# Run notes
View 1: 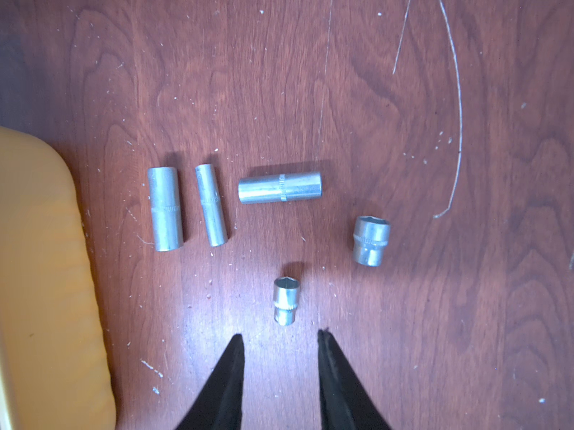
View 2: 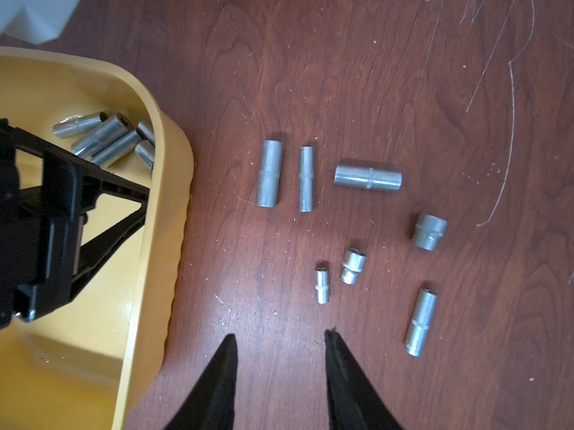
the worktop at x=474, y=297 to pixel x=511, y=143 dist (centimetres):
11
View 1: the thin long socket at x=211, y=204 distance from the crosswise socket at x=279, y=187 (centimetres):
4
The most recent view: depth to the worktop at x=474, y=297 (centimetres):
18
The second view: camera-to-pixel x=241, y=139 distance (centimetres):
20
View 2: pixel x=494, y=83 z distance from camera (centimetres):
18
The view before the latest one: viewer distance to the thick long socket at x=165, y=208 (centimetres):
15
